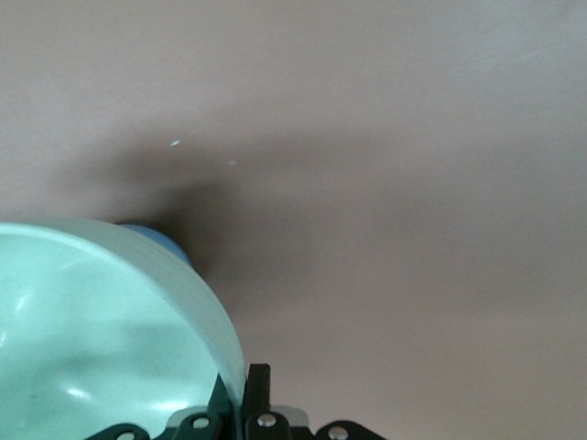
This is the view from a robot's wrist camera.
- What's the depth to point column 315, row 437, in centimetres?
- It's roughly 11 centimetres from the lens.
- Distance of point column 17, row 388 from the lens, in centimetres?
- Somewhere near 17 centimetres.
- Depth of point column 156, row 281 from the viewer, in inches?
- Looks like 5 inches.
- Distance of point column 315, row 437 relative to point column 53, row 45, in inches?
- I get 17 inches.
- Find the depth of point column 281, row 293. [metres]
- I'd estimate 0.42 metres.
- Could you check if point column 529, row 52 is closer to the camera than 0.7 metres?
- yes
